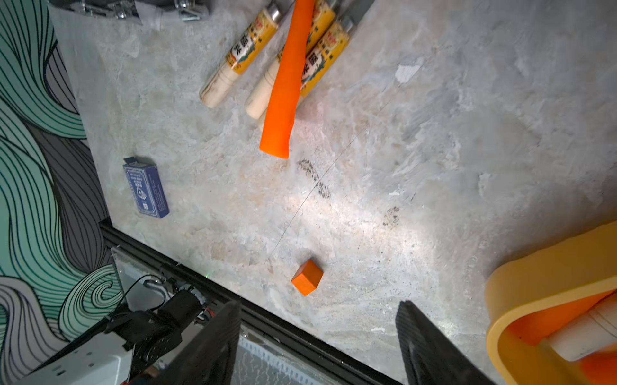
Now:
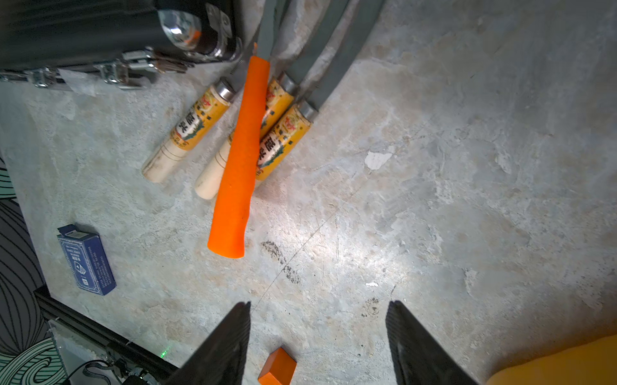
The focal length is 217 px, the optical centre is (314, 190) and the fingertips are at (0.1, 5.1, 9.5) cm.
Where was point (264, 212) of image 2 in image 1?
[302, 132]
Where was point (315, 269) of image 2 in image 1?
[344, 183]
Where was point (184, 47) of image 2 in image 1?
out of view
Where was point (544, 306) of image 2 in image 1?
[549, 203]
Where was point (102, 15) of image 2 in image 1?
out of view
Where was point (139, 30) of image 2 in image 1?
out of view
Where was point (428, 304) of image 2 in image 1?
[443, 209]
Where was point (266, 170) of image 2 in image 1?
[308, 85]
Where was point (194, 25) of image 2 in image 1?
out of view
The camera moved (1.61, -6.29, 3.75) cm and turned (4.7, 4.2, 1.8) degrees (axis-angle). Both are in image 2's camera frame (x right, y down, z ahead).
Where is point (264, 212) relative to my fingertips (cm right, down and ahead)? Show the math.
In image 1: (302, 132)
Lens distortion: small, but non-square pixels can throw off triangulation
Depth by eye ≈ 22.1 cm
Right of the camera = (x − centre x) × depth / focal length = (264 − 314) × 22.1 / 217 = -5.1 cm
Down from the camera = (y − centre y) × depth / focal length = (212 − 190) × 22.1 / 217 = 2.2 cm
From the fingertips = (right, down, depth) − fingertips = (-5.1, 2.2, 22.1) − (0.1, 5.1, 9.5) = (-5.2, -2.9, 12.6) cm
Between the fingers? no
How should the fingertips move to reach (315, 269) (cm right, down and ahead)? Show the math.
In image 1: (344, 183)
Lens distortion: small, but non-square pixels can throw off triangulation
Depth by eye ≈ 22.2 cm
Right of the camera ≈ 0.2 cm
Down from the camera ≈ 7.6 cm
From the fingertips = (right, down, depth) − fingertips = (0.2, 7.6, 22.2) − (0.1, 5.1, 9.5) = (0.1, 2.5, 12.7) cm
Between the fingers? no
